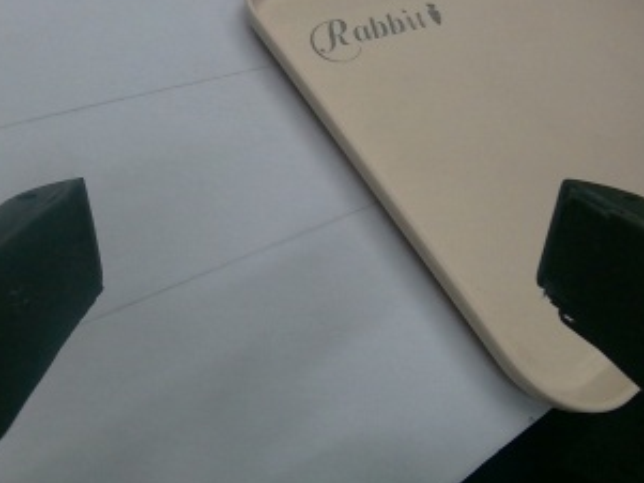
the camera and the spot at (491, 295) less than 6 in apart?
nope

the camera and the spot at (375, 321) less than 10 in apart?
yep

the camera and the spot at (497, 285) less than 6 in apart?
nope

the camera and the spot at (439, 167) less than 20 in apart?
yep

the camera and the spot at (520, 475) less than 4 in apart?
nope

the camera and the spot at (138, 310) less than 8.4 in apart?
yep

